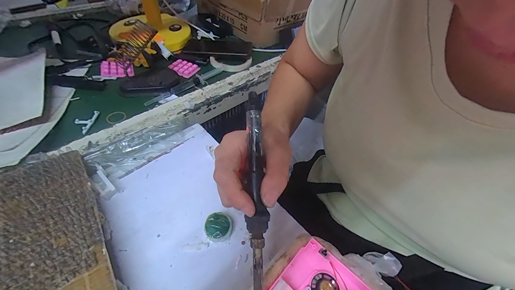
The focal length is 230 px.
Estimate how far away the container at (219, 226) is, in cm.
28.1
